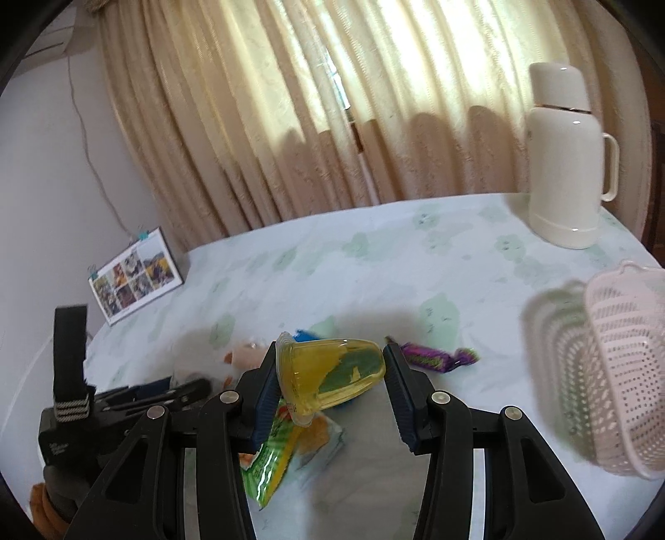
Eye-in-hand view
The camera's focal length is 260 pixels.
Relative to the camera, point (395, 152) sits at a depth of 27 inches.
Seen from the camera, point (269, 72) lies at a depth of 26 inches.
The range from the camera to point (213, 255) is 21 inches.
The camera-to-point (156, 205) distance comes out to 42 inches.
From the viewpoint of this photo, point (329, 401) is 4 inches away.
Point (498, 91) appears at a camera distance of 20 inches.
